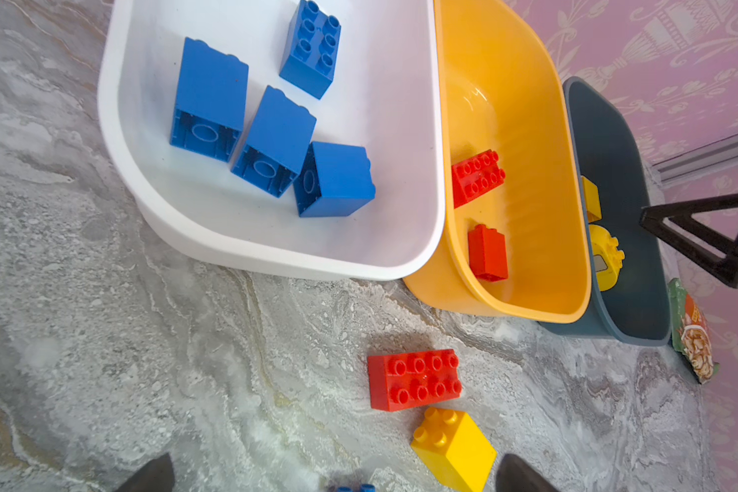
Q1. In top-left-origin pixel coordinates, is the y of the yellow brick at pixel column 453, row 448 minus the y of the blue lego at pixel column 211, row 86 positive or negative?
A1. Positive

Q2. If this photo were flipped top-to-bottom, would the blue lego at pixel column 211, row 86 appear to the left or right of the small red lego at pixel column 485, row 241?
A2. Left

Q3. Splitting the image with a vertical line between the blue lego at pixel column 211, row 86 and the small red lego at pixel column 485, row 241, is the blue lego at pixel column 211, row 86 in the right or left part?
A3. Left

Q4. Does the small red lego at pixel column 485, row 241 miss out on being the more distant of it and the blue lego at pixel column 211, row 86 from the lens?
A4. No

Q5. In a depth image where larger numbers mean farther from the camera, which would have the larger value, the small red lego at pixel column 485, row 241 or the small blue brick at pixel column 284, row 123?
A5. The small red lego

